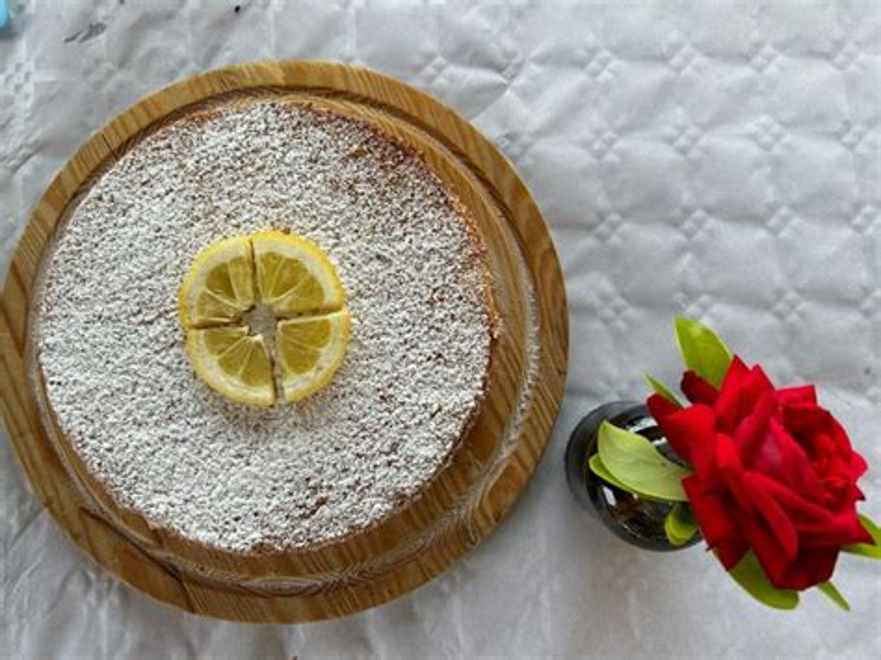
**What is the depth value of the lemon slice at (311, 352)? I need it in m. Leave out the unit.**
0.755

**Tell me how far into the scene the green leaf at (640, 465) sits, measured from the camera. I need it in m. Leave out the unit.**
0.729

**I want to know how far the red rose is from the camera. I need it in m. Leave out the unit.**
0.683

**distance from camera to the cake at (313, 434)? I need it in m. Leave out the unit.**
0.767

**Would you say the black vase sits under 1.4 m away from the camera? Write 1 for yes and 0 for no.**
1

